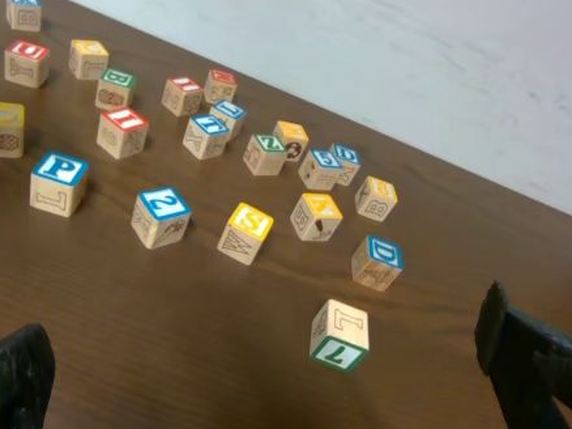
Operator: To narrow the gap between the pale-sided cube @ 340,339 and the yellow-faced cube @ 250,224 by nudging only the yellow-faced cube @ 250,224, which side of the yellow-faced cube @ 250,224 do you touch, left or right, in the camera's view?
Robot: left
Operator: Swiping on a touchscreen showing this image from the yellow-faced cube @ 250,224 straight over to the pale-sided cube @ 340,339, would the swipe go left or right?
Robot: right
Operator: If the robot collected items in top-down order as shown in the photo, which of the pale-sided cube @ 340,339 or the yellow-faced cube @ 250,224 would be collected earlier?
Robot: the yellow-faced cube
